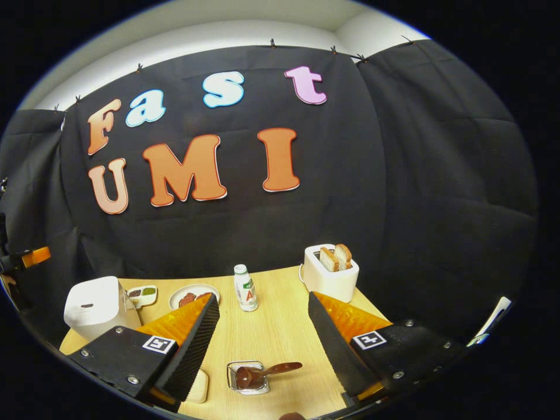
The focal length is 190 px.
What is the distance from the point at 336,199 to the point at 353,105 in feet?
1.875

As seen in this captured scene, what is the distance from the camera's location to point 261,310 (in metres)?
0.527

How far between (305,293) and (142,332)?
24.50 inches

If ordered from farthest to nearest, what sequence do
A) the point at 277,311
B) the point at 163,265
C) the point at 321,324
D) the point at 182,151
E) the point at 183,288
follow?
the point at 163,265 > the point at 182,151 > the point at 183,288 > the point at 277,311 > the point at 321,324

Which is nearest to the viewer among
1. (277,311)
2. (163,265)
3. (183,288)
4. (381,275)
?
(277,311)

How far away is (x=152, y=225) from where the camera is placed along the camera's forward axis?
29.84 inches

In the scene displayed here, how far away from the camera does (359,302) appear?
0.500 metres

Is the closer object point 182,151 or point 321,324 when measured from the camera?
point 321,324

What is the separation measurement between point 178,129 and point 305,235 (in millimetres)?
828

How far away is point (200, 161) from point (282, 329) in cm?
77.8

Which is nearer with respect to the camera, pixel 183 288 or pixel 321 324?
pixel 321 324

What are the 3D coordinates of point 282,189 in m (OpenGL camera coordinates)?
(0.010, 0.100, -0.817)

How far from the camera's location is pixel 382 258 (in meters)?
0.955

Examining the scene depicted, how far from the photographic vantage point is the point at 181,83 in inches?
24.34

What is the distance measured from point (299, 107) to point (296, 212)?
562 millimetres

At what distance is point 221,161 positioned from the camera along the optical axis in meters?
0.748

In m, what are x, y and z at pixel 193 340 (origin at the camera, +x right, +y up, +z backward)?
(-0.045, -0.082, -0.070)

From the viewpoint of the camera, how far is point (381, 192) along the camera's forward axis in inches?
35.36

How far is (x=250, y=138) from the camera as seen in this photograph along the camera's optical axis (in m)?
0.746

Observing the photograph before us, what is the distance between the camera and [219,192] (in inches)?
30.51

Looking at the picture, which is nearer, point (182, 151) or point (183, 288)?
point (183, 288)

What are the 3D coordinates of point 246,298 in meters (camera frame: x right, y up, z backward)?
(-0.096, -0.306, -0.502)

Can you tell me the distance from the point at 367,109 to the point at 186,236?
46.47 inches
